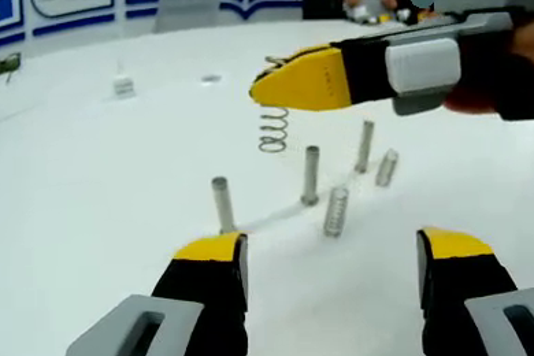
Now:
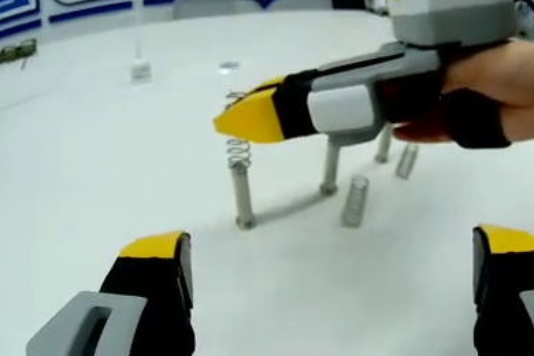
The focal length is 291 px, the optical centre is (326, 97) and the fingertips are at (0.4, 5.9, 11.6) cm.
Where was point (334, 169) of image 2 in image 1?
[314, 180]
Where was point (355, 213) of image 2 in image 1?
[336, 222]
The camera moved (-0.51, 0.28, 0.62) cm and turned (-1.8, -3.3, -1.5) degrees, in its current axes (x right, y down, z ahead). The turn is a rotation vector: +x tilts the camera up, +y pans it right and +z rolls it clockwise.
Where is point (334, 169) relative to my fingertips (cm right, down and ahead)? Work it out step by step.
Match in image 1: (314, 180)
Lens distortion: small
With the camera's turn undone = (314, 180) rotated by (1.8, 3.3, 1.5) degrees = (329, 170)
Parallax in x = 329 − 334 = -5 px, too small to triangulate
Depth by eye ≈ 24.2 cm
Right of the camera = (x − centre x) × depth / focal length = (334 − 326) × 24.2 / 291 = 0.7 cm
Down from the camera = (y − centre y) × depth / focal length = (169 − 97) × 24.2 / 291 = 6.0 cm
From the fingertips = (right, down, depth) − fingertips = (0.7, 6.0, 24.2) − (0.4, 5.9, 11.6) = (0.3, 0.1, 12.6) cm
Is that point where the fingertips would close? no
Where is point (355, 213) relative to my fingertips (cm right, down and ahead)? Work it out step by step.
Match in image 1: (336, 222)
Lens distortion: small
With the camera's turn undone = (336, 222) rotated by (1.8, 3.3, 1.5) degrees = (349, 212)
Parallax in x = 349 − 355 = -6 px, too small to triangulate
Depth by eye ≈ 22.3 cm
Right of the camera ≈ 2.4 cm
Down from the camera ≈ 9.4 cm
From the fingertips = (right, down, depth) − fingertips = (2.4, 9.4, 22.3) − (0.4, 5.9, 11.6) = (2.0, 3.5, 10.7) cm
Is that point where the fingertips would close? no
